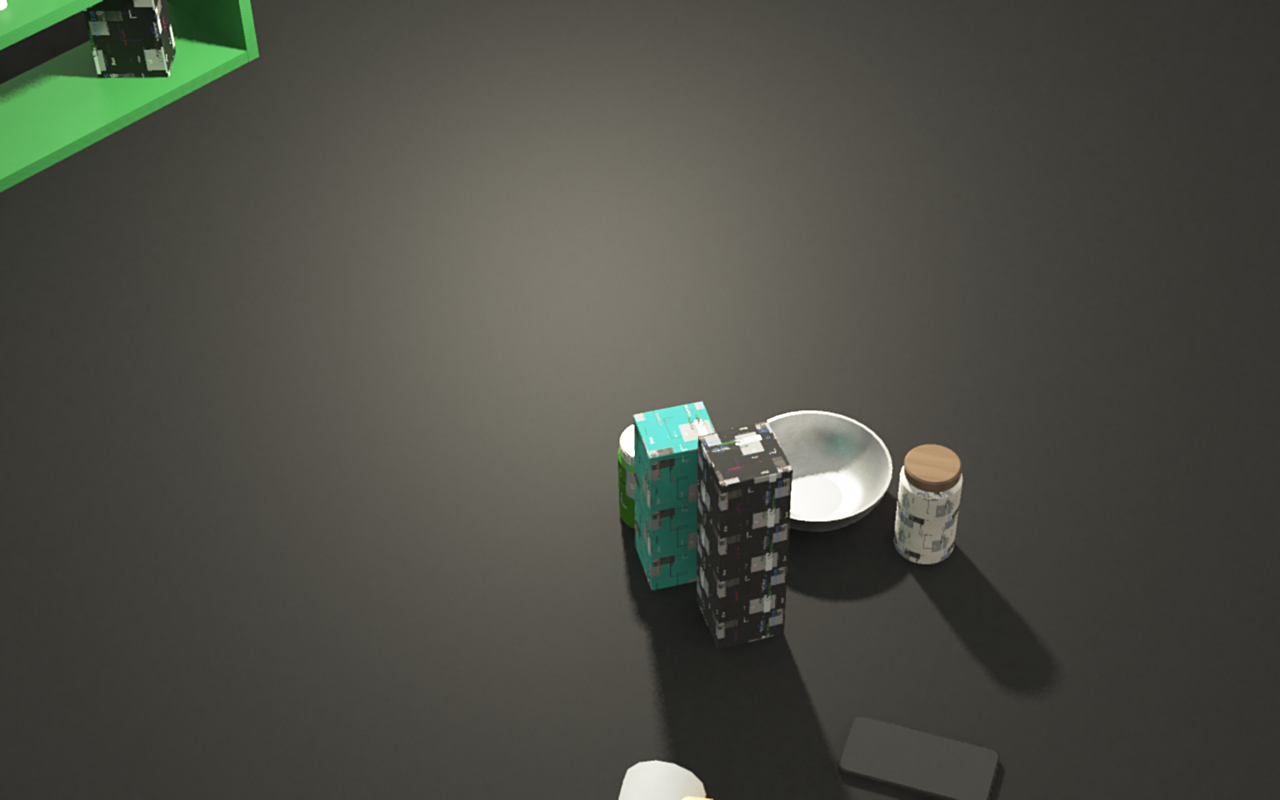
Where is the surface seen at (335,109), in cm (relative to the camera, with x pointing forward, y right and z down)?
(276.0, -40.3, -38.5)

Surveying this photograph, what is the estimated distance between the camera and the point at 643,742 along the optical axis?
6.548ft

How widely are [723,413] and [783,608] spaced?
328mm

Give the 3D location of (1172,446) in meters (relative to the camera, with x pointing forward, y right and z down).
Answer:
(2.280, 0.583, 0.051)

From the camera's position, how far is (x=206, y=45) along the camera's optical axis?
284.3cm

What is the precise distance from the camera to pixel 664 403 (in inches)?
92.11

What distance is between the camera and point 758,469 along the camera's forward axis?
1.934 metres

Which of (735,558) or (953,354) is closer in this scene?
(735,558)

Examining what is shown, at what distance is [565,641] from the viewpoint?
2088 mm

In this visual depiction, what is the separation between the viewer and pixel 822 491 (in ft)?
7.319

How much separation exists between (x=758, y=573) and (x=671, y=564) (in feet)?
0.424

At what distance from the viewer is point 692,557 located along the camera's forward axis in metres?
2.118

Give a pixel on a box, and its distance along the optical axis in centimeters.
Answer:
[742, 533], 197.1 centimeters

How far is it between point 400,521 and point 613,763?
39.2 cm

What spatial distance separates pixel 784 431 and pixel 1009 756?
0.455m

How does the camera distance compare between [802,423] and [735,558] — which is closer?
[735,558]

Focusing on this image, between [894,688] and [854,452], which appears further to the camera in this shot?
[854,452]

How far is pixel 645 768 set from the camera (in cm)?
153.2
